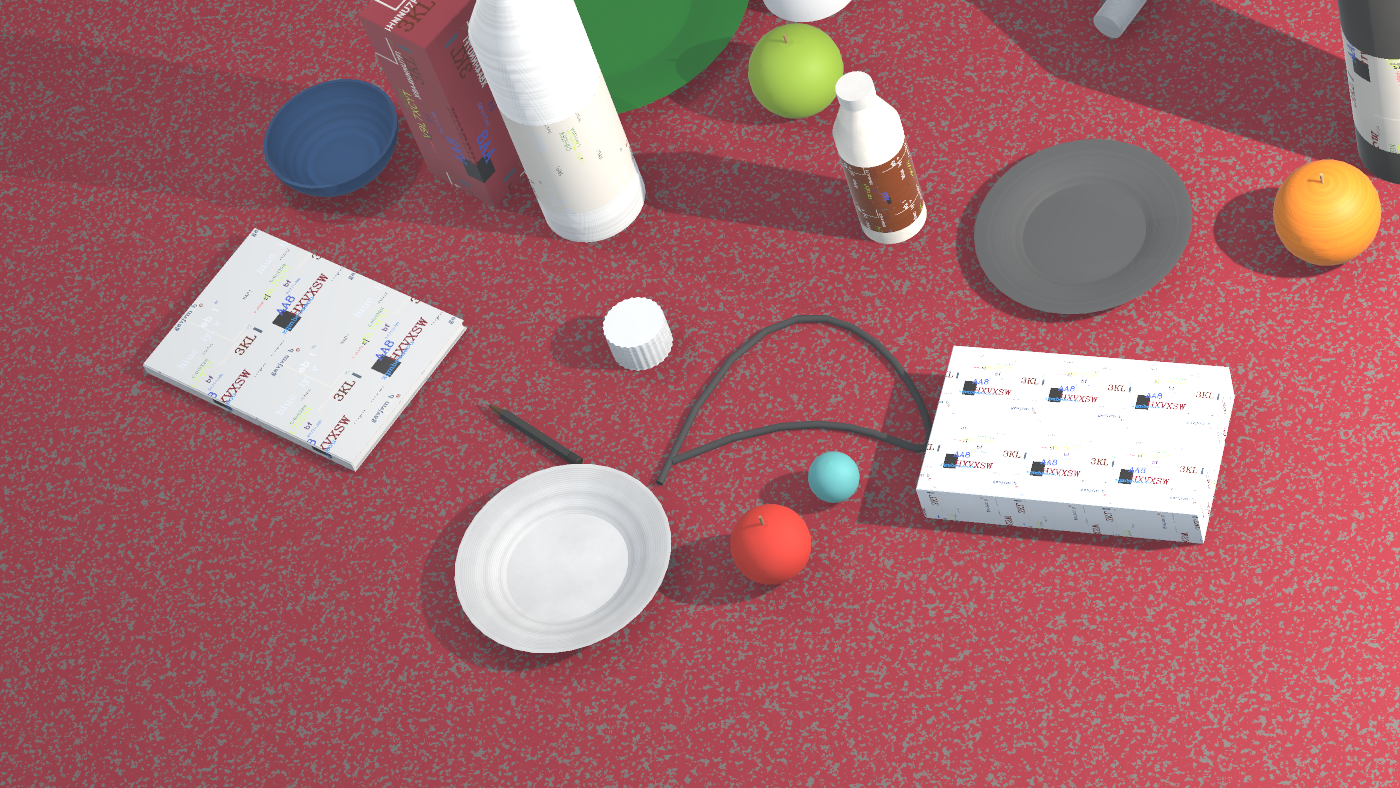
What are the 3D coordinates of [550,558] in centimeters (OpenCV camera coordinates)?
(-11.7, 12.9, 291.9)

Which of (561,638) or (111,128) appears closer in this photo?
(561,638)

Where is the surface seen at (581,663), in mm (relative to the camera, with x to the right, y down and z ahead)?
(-91, 207, 2861)

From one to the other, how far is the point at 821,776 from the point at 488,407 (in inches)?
18.25

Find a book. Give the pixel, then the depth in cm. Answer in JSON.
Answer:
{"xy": [305, 348], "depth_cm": 308.9}

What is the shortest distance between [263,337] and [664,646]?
48.5 centimetres

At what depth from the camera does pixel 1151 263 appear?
294.3 cm

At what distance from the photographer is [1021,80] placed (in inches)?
121.87

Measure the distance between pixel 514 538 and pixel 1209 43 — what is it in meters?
0.708

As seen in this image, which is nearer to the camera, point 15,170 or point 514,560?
point 514,560

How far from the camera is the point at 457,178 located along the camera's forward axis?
315.2cm

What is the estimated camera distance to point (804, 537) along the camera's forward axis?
2833 mm

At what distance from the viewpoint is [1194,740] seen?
2.702 m

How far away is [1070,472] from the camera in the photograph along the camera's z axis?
281.0 cm

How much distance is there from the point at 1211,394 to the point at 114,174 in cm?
102.4

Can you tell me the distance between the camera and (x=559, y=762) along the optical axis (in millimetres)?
2814

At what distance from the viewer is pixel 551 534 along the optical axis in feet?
9.621

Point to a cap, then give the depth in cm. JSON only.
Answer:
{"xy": [637, 333], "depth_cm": 299.3}

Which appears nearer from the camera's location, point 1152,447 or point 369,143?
point 1152,447
